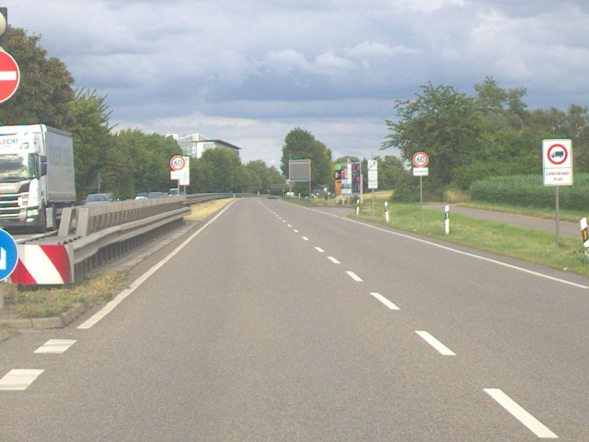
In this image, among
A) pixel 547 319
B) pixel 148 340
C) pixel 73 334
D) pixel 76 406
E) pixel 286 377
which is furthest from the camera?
pixel 547 319

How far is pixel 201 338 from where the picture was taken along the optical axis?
65.1 feet

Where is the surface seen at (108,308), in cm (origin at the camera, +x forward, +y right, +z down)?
(2407, -228, 107)

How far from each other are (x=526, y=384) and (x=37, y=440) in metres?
4.97

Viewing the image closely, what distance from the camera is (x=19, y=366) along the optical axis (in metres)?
16.6

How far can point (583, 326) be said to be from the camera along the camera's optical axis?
882 inches

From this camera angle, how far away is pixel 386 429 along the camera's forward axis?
42.2ft

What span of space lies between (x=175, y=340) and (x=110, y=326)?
1.82 metres

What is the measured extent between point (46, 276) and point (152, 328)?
4529mm

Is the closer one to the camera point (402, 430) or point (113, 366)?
point (402, 430)

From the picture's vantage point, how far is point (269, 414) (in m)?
13.6

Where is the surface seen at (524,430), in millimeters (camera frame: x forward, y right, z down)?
(12622, 1472, 1330)

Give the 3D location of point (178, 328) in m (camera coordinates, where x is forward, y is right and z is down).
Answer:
(21.29, -1.26, 1.15)

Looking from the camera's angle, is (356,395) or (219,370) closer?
(356,395)

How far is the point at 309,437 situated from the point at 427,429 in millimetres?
938

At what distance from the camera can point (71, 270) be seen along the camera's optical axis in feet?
83.7

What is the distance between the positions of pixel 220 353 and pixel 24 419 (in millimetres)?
5025

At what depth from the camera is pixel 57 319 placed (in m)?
20.4

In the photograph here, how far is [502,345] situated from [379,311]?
197 inches

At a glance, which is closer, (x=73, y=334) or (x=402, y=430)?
(x=402, y=430)

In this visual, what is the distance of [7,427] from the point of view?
1264 centimetres

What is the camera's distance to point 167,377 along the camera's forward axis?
1587 centimetres

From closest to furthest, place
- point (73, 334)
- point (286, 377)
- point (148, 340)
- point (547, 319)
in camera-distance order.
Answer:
point (286, 377)
point (148, 340)
point (73, 334)
point (547, 319)
